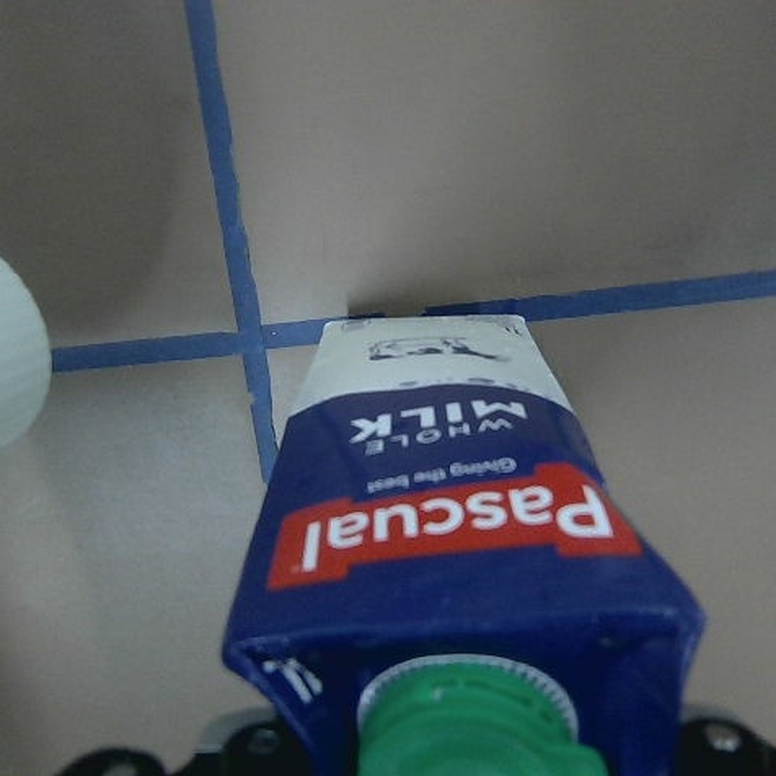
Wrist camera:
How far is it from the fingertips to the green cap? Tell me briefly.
5.6 centimeters from the fingertips.
